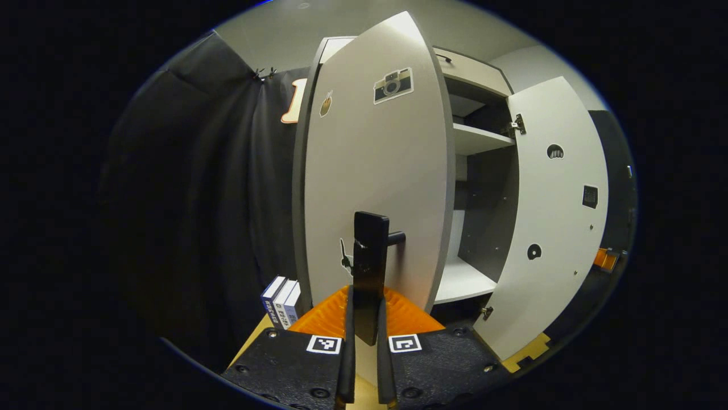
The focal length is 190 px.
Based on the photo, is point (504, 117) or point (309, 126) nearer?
point (309, 126)

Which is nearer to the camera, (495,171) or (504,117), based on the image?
(504,117)

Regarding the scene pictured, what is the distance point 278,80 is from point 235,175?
0.630 m

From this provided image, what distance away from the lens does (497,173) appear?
424 millimetres

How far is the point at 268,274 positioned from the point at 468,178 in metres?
1.036

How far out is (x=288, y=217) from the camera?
751 mm

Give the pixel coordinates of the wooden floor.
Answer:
[257, 332]

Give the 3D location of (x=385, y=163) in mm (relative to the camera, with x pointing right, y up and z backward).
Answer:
(17, 40, -142)

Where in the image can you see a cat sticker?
[344,262]

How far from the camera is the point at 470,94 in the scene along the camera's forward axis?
1.175 feet

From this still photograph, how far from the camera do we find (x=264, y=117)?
0.688 m

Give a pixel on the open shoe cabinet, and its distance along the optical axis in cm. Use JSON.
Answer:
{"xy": [475, 176], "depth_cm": 54.1}

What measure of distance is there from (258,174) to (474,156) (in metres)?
0.899

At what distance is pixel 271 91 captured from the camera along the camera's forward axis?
2.205 ft

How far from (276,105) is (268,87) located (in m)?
0.185

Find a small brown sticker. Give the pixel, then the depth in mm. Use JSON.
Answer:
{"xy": [325, 103], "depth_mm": 229}

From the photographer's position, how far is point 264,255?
770mm

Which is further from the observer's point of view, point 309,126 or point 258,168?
point 258,168

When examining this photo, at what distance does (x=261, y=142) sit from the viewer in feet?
2.305

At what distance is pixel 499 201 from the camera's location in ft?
1.379

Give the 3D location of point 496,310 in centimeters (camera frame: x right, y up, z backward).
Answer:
(37.0, -32.6, -32.7)
